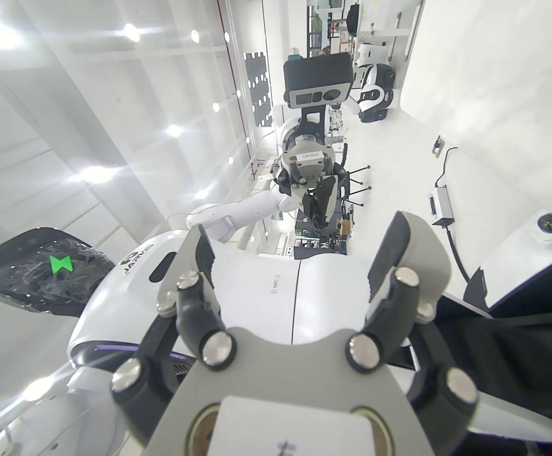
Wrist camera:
Report the depth value at the surface at (377, 70). Roughly is fine.
Answer: approximately 8 ft
Give an estimate of the distance between the surface at (444, 348) and the surface at (377, 70). Roughly is fine.
Answer: approximately 11 ft
checking depth order, the surface at (444, 348) or the surface at (106, 20) nearer the camera?
Answer: the surface at (444, 348)
Which is the more faraway one, the surface at (107, 283) or the surface at (271, 42)?
Answer: the surface at (271, 42)
